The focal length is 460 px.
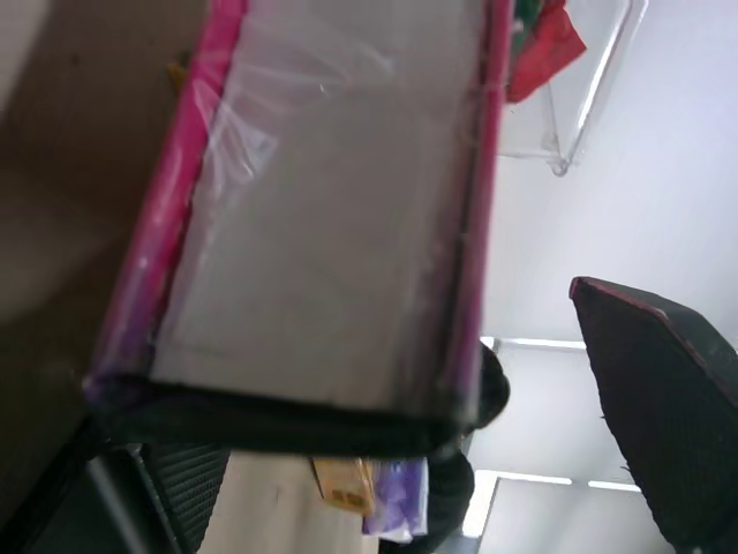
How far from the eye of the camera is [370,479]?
9.43 inches

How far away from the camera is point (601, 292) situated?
0.085 metres

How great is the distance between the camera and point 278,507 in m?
0.171

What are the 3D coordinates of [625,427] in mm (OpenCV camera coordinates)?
(44, 26, 78)

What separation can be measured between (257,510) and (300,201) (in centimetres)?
12.1

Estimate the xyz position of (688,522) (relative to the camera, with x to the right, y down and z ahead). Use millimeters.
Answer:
(45, 35, 64)

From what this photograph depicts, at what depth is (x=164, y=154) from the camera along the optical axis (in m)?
0.063

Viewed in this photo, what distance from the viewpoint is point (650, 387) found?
2.73 inches

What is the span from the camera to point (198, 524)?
7.3 centimetres

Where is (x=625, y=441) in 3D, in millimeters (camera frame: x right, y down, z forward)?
(45, 28, 78)

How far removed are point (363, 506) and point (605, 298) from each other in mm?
212

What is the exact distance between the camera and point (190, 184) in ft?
0.205

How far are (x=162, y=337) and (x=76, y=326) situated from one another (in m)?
0.023

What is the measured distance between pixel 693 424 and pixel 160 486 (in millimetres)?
73

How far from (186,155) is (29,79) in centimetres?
2.6

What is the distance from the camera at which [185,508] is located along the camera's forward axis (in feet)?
0.222

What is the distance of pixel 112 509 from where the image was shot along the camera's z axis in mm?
55

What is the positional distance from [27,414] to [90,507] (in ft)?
0.044
